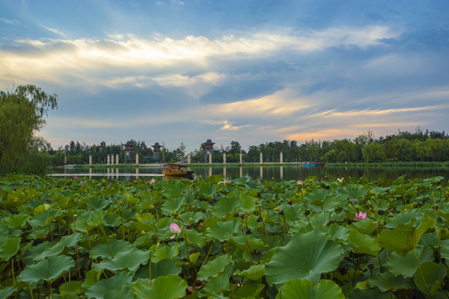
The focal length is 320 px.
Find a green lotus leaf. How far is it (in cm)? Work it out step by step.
Location: (304, 258)
Endpoints: (265, 273), (340, 246)
Size in pixels = √((340 - 265)² + (273 - 246)²) = 80 px
Real size ≈ 48.0 cm
Distance = focal length · real size / size in pixels = 320 · 48.0 / 80 = 192.0 cm
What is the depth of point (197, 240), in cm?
203.8
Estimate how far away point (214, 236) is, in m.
2.023
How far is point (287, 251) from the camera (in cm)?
190.7
